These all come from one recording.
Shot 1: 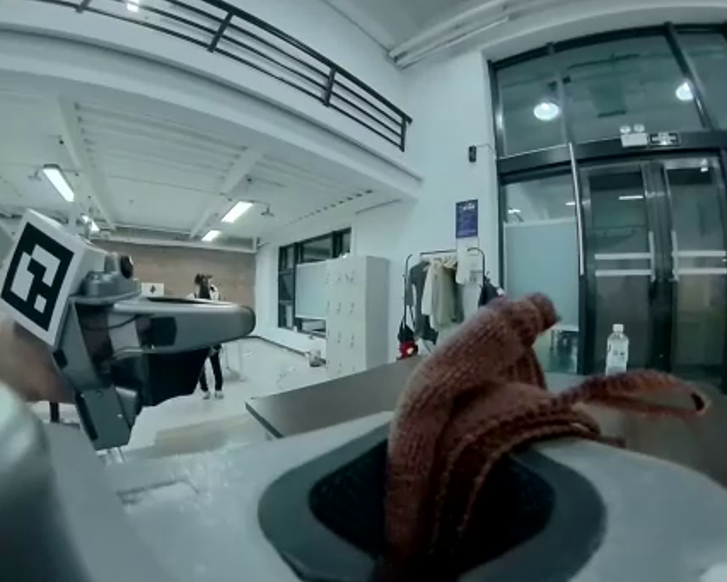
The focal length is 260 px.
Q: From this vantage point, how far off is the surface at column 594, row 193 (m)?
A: Roughly 1.86m
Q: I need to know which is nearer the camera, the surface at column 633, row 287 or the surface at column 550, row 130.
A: The surface at column 633, row 287
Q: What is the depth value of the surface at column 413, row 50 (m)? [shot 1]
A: Roughly 2.97m
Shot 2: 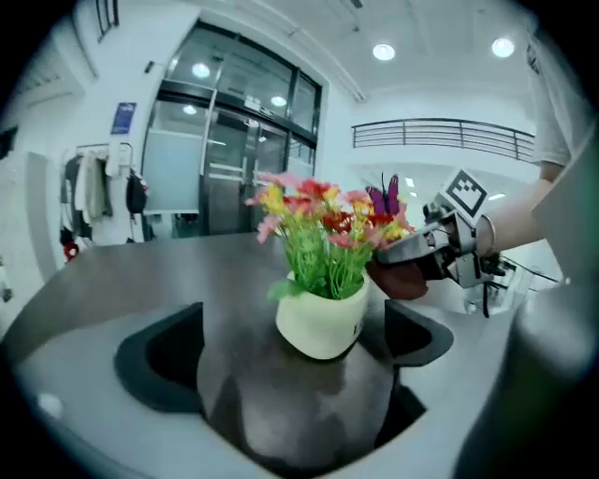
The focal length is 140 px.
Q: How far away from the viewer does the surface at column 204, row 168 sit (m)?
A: Roughly 1.88m
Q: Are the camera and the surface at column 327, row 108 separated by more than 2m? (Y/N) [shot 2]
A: Y
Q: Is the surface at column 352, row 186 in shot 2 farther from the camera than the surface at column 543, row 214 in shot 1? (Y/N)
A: Y
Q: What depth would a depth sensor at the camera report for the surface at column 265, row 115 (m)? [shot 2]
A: Roughly 2.18m
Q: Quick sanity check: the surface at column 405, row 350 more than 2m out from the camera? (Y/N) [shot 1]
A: Y
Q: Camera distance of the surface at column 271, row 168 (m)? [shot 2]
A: Roughly 2.73m
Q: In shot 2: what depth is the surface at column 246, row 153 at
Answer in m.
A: Roughly 2.30m
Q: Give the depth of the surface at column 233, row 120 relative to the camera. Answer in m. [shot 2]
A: Roughly 1.93m
